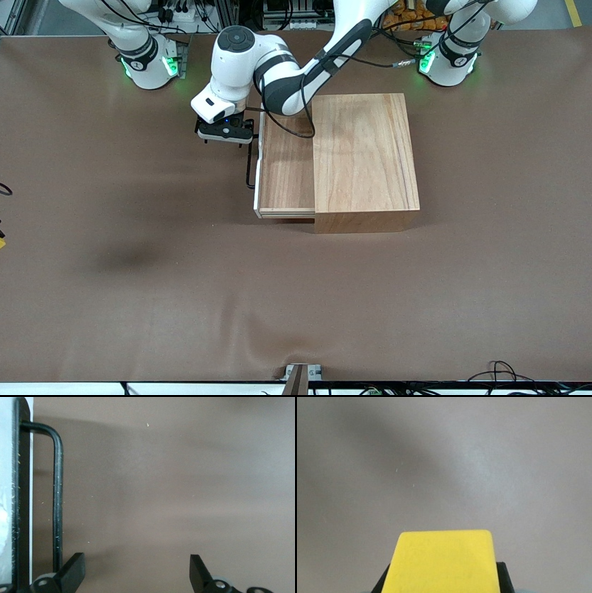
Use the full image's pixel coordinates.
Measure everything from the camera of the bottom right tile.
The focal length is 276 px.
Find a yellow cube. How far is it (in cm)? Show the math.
Position in the image: (437, 580)
Endpoints: (382, 588), (499, 588)
Size in pixels = 499 - 382 = 117 px
Actual size ≈ 5.2 cm
Depth = focal length × actual size / size in pixels = 276 × 5.2 / 117 = 12.3 cm
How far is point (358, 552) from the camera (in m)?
0.478
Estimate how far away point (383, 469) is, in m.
0.466
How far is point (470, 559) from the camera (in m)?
0.140
